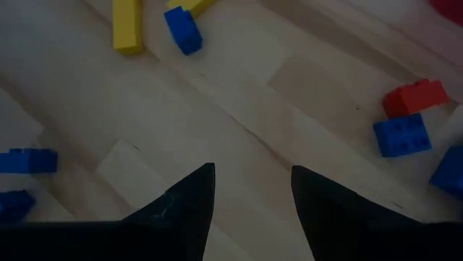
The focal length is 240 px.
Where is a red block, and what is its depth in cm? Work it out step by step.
Position in the image: (414, 96)
Edge pixels: (410, 84), (419, 111)
Size in pixels = √((419 − 410)² + (111 − 84)²) = 28 px
Real size ≈ 2.3 cm
Distance from the camera = focal length × real size ÷ size in pixels = 240 × 2.3 ÷ 28 = 19.7 cm
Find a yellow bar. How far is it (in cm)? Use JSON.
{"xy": [128, 25], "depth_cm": 24.1}
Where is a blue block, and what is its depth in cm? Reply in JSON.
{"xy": [182, 30], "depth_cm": 21.6}
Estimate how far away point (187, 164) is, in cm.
23.4
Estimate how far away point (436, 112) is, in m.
0.21
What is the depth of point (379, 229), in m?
0.05
